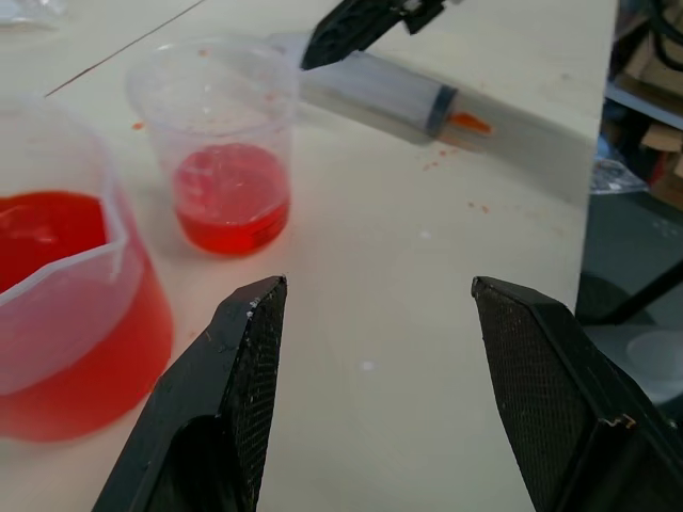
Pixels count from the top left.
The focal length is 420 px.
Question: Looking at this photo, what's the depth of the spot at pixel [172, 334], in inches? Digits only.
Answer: 8.1

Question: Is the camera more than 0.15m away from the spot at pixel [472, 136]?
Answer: Yep.

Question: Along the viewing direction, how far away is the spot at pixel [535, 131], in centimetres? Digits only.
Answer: 34.0

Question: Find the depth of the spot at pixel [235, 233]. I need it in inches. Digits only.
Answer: 8.8

